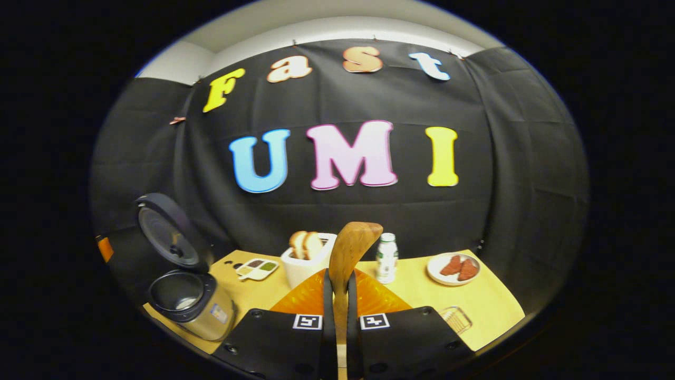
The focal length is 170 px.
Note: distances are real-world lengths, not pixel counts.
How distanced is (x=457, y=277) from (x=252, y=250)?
95.0 cm

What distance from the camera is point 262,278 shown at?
0.512 meters

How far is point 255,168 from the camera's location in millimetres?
734

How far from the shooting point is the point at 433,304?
0.330 metres

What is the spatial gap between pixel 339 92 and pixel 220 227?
99.7 centimetres

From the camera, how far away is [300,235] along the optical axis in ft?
1.598

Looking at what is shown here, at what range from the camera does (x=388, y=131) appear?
678 millimetres

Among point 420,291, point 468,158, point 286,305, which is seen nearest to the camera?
point 286,305

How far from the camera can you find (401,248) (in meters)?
0.747

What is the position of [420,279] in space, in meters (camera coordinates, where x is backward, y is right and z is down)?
(-0.475, 0.288, 0.339)

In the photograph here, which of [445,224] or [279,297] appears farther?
[445,224]

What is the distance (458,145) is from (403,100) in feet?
1.218

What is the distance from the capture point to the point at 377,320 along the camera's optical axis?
60 mm

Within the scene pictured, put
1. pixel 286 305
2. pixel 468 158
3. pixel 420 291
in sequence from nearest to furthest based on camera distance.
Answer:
pixel 286 305 < pixel 420 291 < pixel 468 158

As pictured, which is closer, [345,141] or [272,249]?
[345,141]

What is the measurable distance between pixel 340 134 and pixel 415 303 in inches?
30.29

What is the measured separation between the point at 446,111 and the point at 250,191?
1089 mm

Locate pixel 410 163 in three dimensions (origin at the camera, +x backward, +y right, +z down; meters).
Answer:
(-0.690, 0.320, -0.153)

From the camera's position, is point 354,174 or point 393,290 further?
point 354,174

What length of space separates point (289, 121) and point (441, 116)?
742 mm

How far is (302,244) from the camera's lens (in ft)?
1.517

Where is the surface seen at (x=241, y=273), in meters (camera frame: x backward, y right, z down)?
(-0.528, -0.390, 0.359)

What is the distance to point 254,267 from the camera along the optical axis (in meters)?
0.587
